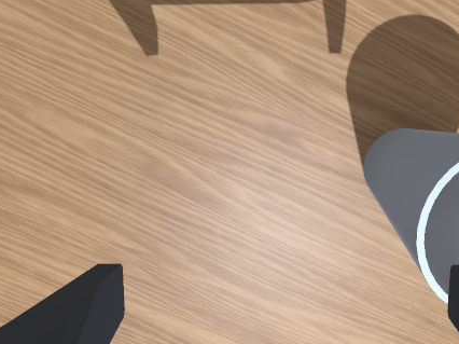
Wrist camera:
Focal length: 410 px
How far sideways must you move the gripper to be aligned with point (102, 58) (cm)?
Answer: 10.6 centimeters to the left to line up with point (102, 58).
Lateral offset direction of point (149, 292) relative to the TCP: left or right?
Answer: Confirmed: left.
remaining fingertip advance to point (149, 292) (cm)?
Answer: Point (149, 292) is 15.8 centimeters ahead.
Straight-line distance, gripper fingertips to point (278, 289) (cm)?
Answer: Around 18.0 centimeters to point (278, 289).
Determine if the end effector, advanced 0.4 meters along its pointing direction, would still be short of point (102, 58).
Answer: no
